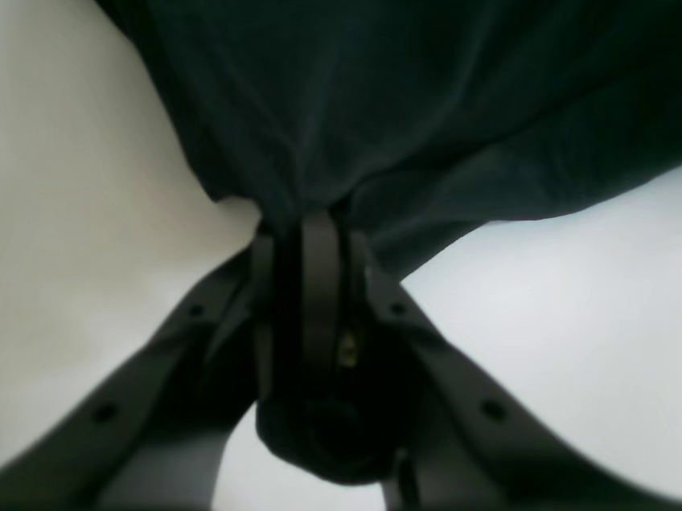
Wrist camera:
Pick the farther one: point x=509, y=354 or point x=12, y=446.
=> point x=509, y=354
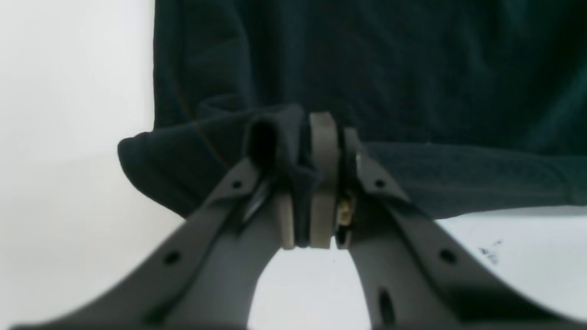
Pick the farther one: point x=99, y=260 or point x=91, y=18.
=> point x=91, y=18
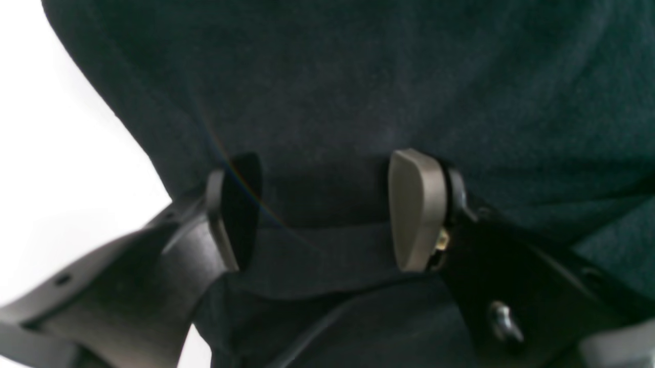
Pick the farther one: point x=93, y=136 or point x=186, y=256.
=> point x=93, y=136
